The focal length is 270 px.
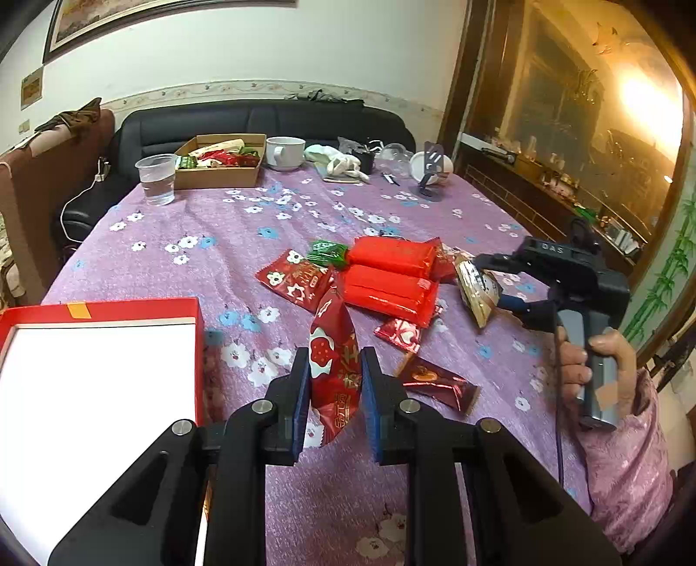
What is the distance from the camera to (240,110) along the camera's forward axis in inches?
47.07

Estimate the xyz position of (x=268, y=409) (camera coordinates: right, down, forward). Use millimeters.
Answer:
(-20, 38, 74)

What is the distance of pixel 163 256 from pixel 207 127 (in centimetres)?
130.8

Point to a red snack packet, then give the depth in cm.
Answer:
(334, 362), 10.2 cm

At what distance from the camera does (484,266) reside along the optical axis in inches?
10.14

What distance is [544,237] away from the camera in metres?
0.85

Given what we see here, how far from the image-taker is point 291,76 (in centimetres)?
128.5

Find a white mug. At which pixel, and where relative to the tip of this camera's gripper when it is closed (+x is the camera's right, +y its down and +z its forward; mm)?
(285,153), offset (-101, -307, 369)

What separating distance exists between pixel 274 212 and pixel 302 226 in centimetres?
5.5

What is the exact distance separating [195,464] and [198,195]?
0.45 m

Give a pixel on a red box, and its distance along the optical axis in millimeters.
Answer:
[198, 348], 163 millimeters

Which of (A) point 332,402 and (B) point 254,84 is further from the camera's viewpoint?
(B) point 254,84

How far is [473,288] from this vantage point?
0.26 m

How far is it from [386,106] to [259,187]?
62.73 inches

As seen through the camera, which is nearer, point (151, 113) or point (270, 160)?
point (270, 160)

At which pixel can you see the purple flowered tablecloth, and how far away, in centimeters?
(226,227), 33.4 centimeters

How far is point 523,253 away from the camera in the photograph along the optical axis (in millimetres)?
210

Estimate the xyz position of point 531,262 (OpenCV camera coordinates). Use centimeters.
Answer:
(19.4, -2.3, 21.3)

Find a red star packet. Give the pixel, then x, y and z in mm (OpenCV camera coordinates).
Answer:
(296, 279), at (-37, -6, 258)

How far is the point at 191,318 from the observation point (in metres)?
0.19

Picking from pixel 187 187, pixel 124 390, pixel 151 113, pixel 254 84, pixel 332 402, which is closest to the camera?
pixel 332 402

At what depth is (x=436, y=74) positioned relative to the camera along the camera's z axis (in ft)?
4.63
